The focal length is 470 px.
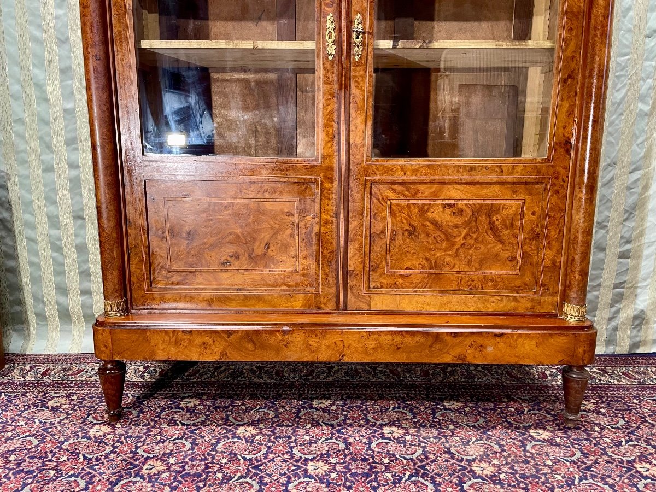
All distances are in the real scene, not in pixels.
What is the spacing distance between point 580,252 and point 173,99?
113 centimetres

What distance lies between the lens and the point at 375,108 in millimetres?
1185

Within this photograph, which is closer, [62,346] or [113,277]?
[113,277]

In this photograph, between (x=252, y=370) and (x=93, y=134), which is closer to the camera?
(x=93, y=134)

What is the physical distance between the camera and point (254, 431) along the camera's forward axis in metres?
1.25

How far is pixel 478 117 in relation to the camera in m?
1.22

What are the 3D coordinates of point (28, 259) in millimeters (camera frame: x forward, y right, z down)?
(1774, -1138, 53)

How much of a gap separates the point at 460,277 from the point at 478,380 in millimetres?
484

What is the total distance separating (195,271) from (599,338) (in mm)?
1486

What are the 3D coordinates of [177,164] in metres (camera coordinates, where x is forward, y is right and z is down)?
(1.21, -0.39, -0.21)

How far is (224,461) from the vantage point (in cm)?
112

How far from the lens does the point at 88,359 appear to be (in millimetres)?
1704

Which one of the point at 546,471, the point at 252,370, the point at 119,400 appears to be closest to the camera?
the point at 546,471

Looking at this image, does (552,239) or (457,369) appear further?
(457,369)

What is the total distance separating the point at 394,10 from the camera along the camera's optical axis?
3.87 feet

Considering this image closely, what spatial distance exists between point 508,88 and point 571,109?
16cm

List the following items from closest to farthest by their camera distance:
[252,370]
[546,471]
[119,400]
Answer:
1. [546,471]
2. [119,400]
3. [252,370]

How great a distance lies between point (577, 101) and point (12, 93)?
1812 mm

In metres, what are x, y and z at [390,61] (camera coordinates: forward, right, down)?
(1.19, 0.16, -0.47)

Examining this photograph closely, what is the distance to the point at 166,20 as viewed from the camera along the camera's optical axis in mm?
1217

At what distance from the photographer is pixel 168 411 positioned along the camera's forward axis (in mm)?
1348

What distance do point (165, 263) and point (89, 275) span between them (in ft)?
2.34

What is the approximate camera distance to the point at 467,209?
122cm
